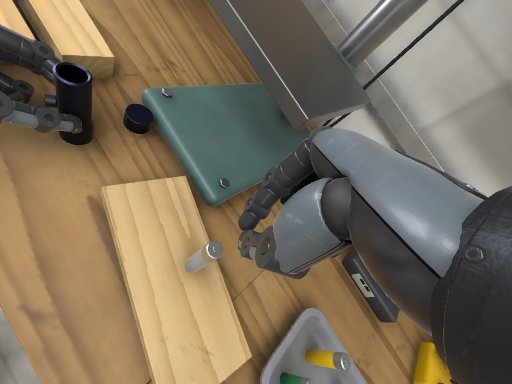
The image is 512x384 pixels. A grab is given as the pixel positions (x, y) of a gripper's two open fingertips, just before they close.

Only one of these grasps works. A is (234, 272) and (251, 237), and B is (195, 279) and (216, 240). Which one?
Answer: B

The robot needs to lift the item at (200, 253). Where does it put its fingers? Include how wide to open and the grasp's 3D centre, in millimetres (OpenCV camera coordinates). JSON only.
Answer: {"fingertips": [[194, 239], [211, 274]], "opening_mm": 41, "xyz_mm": [-56, 68, 241]}

